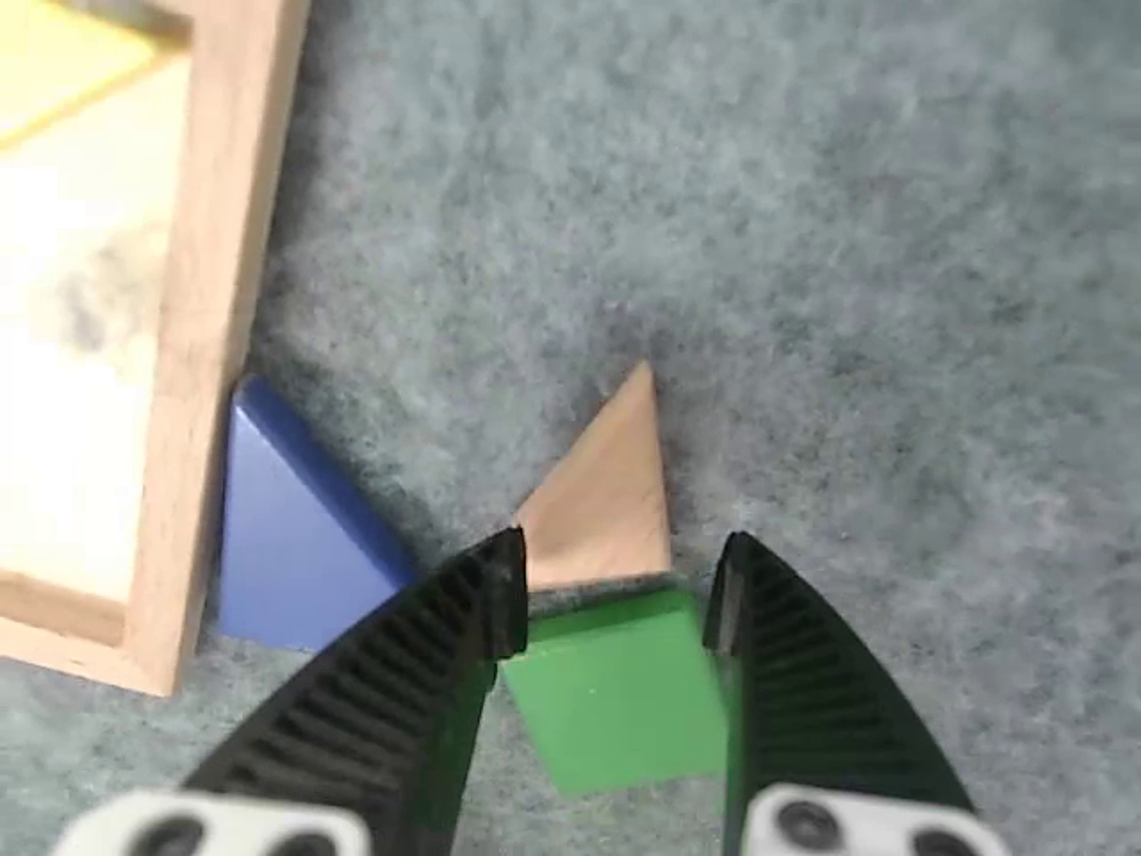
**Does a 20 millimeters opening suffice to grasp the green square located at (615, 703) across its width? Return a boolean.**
False

